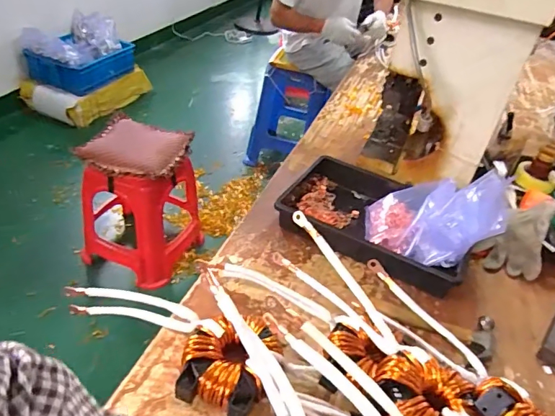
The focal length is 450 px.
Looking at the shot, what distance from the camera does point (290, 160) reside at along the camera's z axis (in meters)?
1.086

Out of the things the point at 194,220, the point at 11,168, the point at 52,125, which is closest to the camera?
the point at 194,220

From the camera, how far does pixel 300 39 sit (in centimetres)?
179.3

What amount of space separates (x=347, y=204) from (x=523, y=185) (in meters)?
0.435

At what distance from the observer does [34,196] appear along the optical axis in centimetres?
185.1

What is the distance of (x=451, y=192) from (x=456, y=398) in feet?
1.257

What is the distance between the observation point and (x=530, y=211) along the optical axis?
89.3cm

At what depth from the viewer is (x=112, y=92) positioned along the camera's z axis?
2.376 m

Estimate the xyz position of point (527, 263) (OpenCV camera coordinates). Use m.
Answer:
(0.490, 0.108, 0.878)

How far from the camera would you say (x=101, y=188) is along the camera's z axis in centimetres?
142.3

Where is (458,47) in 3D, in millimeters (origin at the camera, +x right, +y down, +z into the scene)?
(335, -298, 831)

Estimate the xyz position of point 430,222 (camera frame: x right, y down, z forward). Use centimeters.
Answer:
(27.4, 2.6, 80.1)

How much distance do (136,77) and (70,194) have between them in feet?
2.978

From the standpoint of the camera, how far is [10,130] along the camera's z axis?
208.5 centimetres

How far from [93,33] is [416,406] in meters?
2.461

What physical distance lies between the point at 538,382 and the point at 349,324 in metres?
0.310

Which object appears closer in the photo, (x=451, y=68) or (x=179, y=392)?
(x=179, y=392)

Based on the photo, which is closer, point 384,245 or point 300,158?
point 384,245

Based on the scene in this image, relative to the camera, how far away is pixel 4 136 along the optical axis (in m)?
2.067

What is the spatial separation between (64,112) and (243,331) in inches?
78.74

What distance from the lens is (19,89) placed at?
224.3 centimetres

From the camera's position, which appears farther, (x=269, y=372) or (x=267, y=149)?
(x=267, y=149)

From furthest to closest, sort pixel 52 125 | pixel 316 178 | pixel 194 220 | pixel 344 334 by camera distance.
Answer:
pixel 52 125 → pixel 194 220 → pixel 316 178 → pixel 344 334
